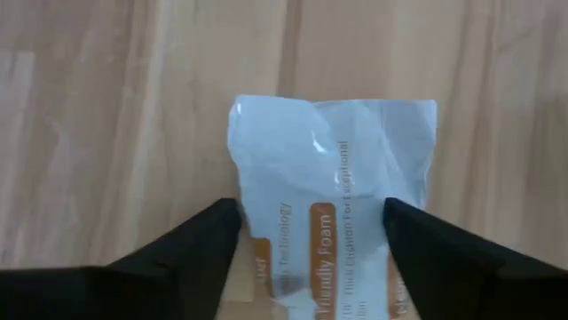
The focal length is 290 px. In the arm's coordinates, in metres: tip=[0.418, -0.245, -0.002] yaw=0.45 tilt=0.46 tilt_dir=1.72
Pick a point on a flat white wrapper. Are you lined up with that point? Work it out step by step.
Flat white wrapper: pixel (333, 204)
Where the gripper would land: (312, 213)
Offset right in the image ~ 0.004 m
Offset up in the image ~ 0.004 m
Image right, in the arm's axes = (cos(yaw), sin(yaw)) = (cos(0.45), sin(0.45)) = (0.900, 0.435)
Image up, in the arm's axes = (-sin(yaw), cos(yaw)) = (-0.435, 0.900)
Move = offset right * image right + offset up * image up = 0.004 * (0.900, 0.435) + 0.004 * (-0.435, 0.900) = (0.002, 0.005) m
New position = tip + move = (0.418, -0.245) + (0.002, 0.005) = (0.420, -0.240) m
Distance to move = sqrt(0.002**2 + 0.005**2) = 0.005 m
Lined up (within 0.02 m)? 0.005 < 0.02, so yes
